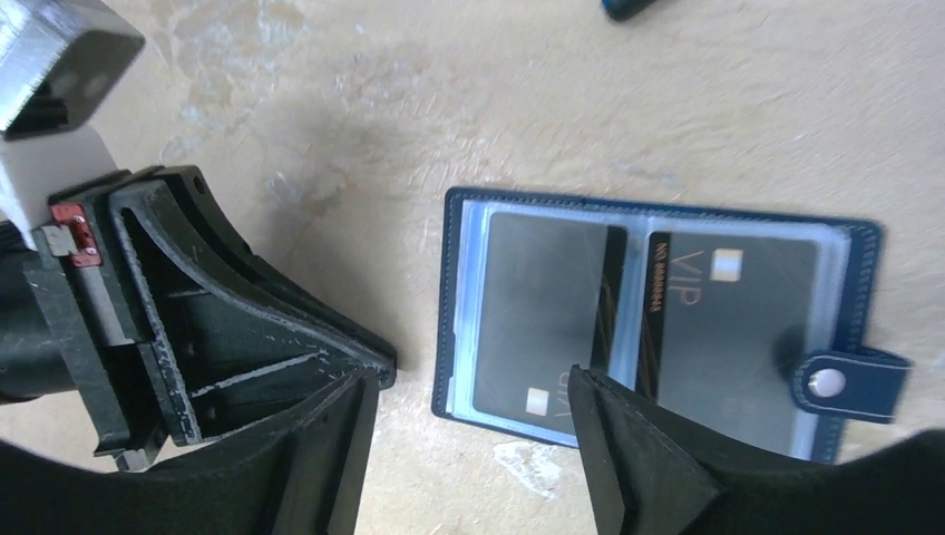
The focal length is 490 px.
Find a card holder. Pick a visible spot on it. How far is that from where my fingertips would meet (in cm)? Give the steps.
Where the fingertips would meet: pixel (475, 360), depth ≈ 14.8 cm
Card holder: pixel (703, 301), depth ≈ 18.3 cm
Forward = object depth - fingertip depth = 18.3 - 14.8 = 3.5 cm
Right of the fingertips ≈ 8.6 cm
Down from the fingertips ≈ -1.6 cm
Total distance = √(forward² + right² + down²) = √(3.5² + 8.6² + (-1.6)²) = 9.4 cm
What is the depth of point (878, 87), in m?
0.160
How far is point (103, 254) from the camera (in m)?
0.149
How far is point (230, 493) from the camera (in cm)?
6.0
